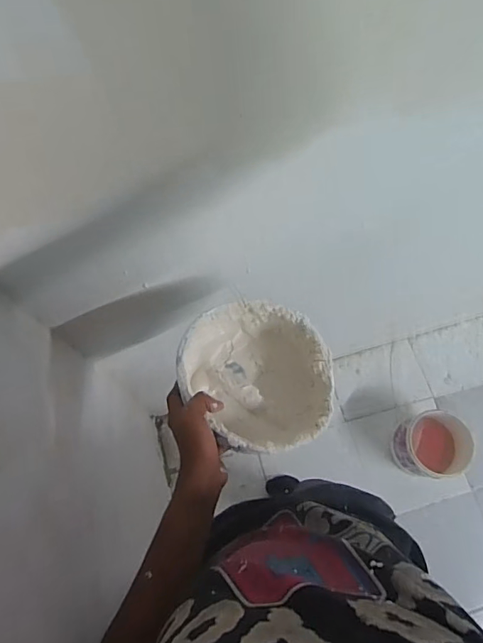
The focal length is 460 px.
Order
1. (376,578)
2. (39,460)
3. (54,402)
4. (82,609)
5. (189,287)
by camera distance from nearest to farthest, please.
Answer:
(376,578), (82,609), (39,460), (54,402), (189,287)

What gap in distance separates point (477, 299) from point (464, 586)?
0.85 m

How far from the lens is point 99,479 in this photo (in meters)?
0.69

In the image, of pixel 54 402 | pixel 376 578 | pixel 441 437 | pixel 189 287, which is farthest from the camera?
pixel 441 437

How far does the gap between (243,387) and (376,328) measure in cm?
99.4

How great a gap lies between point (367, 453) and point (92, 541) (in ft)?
3.28

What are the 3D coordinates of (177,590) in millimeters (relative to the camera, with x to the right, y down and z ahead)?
(-61, 255, 436)

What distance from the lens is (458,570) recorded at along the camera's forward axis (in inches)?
50.21

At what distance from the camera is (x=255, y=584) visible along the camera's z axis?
12.83 inches

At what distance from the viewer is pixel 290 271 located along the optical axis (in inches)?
55.89

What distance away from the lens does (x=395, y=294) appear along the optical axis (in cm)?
148.9

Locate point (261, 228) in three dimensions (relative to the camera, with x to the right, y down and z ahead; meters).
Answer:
(0.056, -0.266, 1.320)

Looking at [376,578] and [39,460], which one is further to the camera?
[39,460]

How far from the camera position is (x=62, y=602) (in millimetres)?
435

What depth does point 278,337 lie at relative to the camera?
619 mm

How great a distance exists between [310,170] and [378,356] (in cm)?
61.4

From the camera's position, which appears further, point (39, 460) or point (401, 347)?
point (401, 347)

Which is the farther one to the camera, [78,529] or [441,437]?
[441,437]

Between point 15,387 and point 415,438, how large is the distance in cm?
110.5

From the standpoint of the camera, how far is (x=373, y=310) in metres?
1.49

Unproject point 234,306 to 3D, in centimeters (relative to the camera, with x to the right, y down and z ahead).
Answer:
(-0.9, -1.9, 58.5)

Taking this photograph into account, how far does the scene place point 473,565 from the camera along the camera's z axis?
1282 millimetres

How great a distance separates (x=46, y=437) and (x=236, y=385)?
9.45 inches
